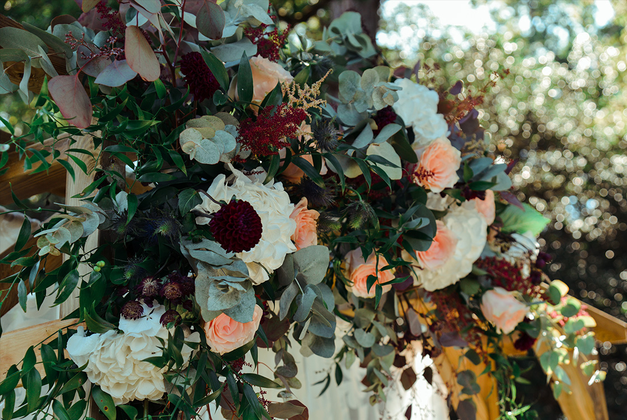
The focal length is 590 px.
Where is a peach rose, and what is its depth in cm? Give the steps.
Location: (230, 331)
Endpoints: (207, 341), (261, 320)
Size in the image = sqrt((261 - 207)**2 + (341 - 320)**2) = 58 px
Physical size ~ 6.6 cm
Depth = focal length * physical size / size in the image = 590 * 6.6 / 58 = 67.1 cm
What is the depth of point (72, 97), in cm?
67.6
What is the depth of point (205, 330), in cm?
68.6
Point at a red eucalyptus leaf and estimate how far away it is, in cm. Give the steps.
Location: (140, 54)
Endpoints: (127, 26), (153, 80)
Size in the image = sqrt((153 - 127)**2 + (80 - 26)**2) = 60 px
Physical size ~ 6.7 cm
Depth = focal length * physical size / size in the image = 590 * 6.7 / 60 = 65.9 cm
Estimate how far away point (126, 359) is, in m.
0.663
